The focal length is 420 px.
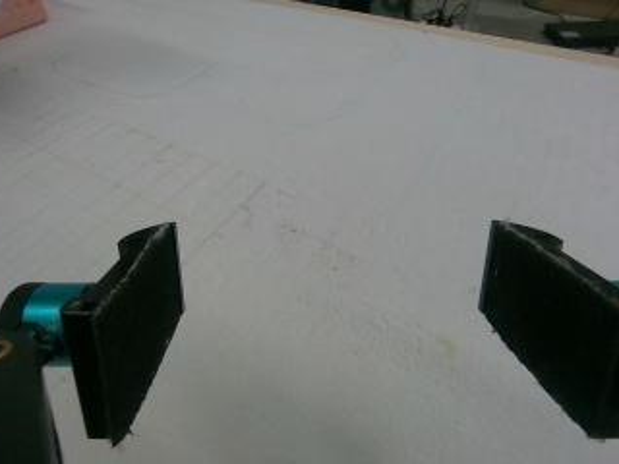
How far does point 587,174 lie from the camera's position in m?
0.254

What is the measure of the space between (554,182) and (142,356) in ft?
0.818

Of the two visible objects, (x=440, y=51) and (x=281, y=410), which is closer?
(x=281, y=410)

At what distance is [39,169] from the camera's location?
0.262 m

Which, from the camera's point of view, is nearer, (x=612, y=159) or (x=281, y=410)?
(x=281, y=410)

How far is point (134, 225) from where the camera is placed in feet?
0.743

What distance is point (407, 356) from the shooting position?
17.3 centimetres

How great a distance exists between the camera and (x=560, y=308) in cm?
7.9

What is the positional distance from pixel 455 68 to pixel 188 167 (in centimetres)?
23.5

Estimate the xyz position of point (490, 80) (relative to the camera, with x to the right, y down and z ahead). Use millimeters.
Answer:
(142, -119, 336)

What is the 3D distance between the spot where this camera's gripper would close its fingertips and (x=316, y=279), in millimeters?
89

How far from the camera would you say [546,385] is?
0.083 m

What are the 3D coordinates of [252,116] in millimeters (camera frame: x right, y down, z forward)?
(-41, -83, 302)

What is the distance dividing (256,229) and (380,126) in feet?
0.409

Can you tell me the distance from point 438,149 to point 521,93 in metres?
0.104

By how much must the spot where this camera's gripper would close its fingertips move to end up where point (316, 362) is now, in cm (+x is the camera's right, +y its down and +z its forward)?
(0.0, 4.6, 5.8)

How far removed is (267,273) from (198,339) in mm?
45

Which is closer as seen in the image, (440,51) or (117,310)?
(117,310)

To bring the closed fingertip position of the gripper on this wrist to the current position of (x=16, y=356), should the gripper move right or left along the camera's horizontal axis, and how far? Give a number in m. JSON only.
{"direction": "left", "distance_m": 0.044}

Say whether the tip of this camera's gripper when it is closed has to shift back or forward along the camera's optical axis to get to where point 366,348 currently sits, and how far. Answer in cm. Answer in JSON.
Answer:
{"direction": "forward", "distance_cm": 6.3}

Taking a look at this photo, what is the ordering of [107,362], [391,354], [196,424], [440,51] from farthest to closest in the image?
[440,51] → [391,354] → [196,424] → [107,362]

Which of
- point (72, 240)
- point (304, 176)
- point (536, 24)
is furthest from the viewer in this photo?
point (536, 24)

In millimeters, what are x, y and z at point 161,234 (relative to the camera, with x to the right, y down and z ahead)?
(-32, 1, 89)

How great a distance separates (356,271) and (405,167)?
8.9cm

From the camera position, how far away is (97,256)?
211 mm

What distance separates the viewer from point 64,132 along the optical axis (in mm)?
292

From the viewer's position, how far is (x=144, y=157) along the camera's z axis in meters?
0.270
